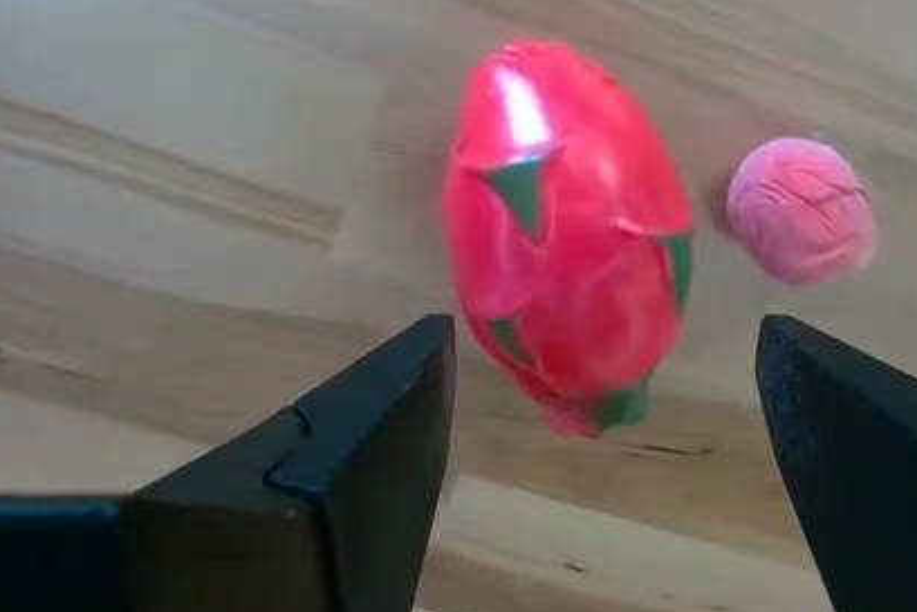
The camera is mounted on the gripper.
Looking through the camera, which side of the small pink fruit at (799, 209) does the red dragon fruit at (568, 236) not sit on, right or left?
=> Right
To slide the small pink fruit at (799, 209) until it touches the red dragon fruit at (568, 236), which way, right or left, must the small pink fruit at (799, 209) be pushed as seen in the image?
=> Left
